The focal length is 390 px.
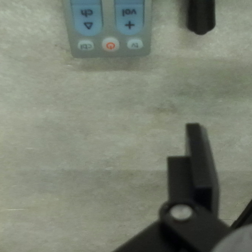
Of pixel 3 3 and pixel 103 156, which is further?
pixel 103 156

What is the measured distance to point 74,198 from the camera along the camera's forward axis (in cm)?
40.0

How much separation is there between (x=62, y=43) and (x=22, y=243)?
0.294m

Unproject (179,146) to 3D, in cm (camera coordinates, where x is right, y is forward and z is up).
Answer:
(4.8, 34.4, -1.8)

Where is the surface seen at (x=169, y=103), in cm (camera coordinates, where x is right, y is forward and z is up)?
(3.4, 30.1, 1.7)

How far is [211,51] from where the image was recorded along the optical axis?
0.263 meters

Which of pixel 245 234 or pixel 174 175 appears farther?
pixel 174 175

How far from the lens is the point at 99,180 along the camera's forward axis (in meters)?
0.378

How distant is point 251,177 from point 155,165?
10.5 cm

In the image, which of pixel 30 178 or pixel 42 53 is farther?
pixel 30 178

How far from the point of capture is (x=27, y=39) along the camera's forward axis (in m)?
0.252

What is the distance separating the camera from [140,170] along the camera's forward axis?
36.9cm

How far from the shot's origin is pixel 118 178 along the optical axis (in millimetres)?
377

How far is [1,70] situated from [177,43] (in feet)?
0.383

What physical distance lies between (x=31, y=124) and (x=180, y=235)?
0.766 feet

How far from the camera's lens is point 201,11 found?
0.726 feet

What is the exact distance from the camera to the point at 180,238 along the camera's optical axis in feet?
0.317
